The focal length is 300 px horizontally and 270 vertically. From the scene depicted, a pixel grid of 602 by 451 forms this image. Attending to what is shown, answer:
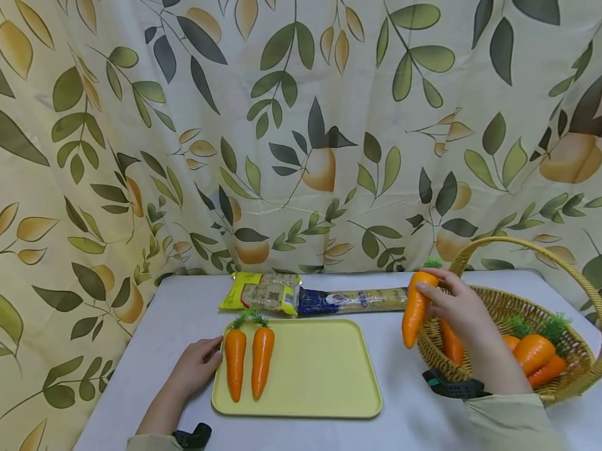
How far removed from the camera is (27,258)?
0.39 meters

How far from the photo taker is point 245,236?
78.7 centimetres

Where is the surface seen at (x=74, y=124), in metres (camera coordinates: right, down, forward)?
(-0.383, -0.193, 0.458)

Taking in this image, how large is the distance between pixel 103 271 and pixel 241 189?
350 millimetres

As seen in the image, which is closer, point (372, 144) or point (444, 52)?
point (444, 52)

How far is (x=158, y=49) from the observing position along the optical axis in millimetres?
540

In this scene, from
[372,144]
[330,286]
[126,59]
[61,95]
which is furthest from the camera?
[330,286]

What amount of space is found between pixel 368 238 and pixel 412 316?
286mm

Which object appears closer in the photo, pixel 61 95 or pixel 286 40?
pixel 61 95

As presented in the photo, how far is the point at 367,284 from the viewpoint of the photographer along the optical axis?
2.608 ft

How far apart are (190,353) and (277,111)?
1.860 feet

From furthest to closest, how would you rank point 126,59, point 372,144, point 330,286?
point 330,286 → point 372,144 → point 126,59

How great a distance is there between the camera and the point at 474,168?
70.4 centimetres

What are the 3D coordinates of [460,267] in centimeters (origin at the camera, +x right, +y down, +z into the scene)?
(31.6, 9.3, 66.5)

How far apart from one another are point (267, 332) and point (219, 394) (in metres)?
0.16

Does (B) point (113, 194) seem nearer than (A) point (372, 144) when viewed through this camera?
Yes

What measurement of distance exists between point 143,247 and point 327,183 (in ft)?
1.57

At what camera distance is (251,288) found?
743 millimetres

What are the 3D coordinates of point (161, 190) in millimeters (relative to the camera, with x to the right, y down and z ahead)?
(-352, -99, 718)

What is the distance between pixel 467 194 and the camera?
737 millimetres

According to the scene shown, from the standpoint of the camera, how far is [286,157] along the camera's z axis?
65.9 cm

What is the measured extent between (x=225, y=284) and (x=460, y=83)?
0.73m

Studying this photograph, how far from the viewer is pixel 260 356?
599 millimetres
